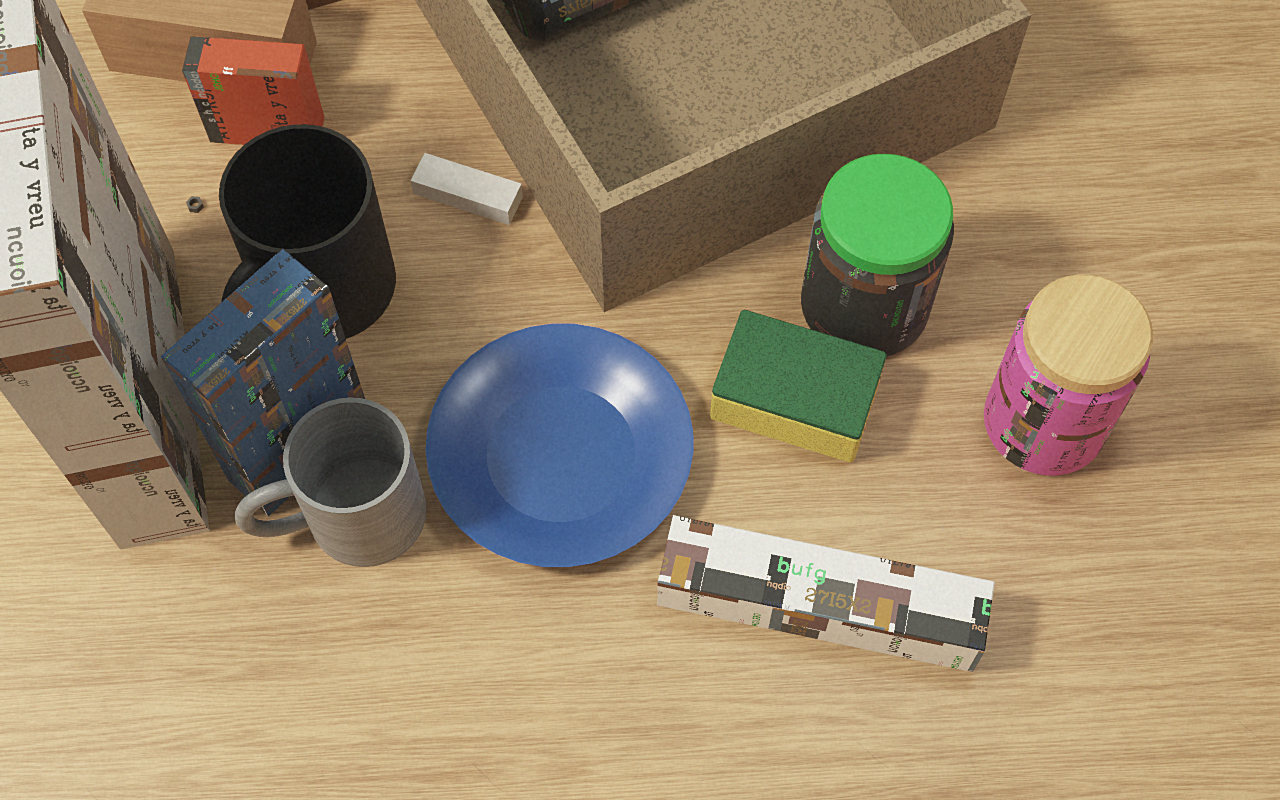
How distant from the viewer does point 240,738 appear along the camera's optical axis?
3.245 ft

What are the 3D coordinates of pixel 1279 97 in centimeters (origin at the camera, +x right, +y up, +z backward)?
(43.7, 20.7, -118.3)

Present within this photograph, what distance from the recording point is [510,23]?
1.21m

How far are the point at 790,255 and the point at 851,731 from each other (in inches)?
12.46

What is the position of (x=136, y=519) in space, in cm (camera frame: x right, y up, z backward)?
(-29.3, -7.0, -100.6)

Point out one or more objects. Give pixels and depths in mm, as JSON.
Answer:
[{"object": "jar", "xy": [877, 252], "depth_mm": 992}]

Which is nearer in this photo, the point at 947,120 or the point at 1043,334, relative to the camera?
the point at 1043,334

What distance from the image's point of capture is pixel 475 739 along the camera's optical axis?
0.99 meters

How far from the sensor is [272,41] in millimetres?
1129

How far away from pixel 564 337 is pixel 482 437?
0.08 m

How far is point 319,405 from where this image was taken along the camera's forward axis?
0.99 m

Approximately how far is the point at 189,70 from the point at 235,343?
26.6cm

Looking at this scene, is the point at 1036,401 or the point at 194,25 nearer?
the point at 1036,401

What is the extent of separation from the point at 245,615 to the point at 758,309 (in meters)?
0.37

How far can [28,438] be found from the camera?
1071mm

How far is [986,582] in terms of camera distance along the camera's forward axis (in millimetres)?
987

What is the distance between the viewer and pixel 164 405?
978 millimetres
